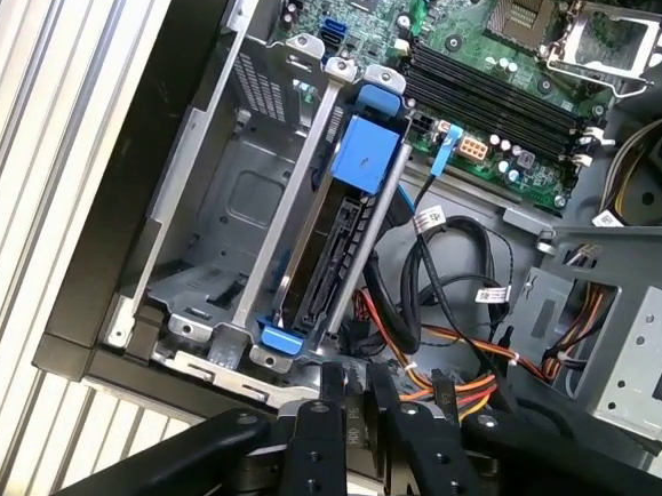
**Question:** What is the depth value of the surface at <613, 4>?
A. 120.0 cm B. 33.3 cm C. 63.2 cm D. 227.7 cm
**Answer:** B

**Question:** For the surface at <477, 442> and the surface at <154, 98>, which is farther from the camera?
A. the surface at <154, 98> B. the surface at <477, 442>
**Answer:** A

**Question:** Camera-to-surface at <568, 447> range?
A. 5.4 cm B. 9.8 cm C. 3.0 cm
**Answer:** B

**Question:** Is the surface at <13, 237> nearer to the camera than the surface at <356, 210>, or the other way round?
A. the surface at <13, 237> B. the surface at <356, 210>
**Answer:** B

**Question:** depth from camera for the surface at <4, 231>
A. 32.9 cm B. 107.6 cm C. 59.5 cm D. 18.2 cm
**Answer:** A

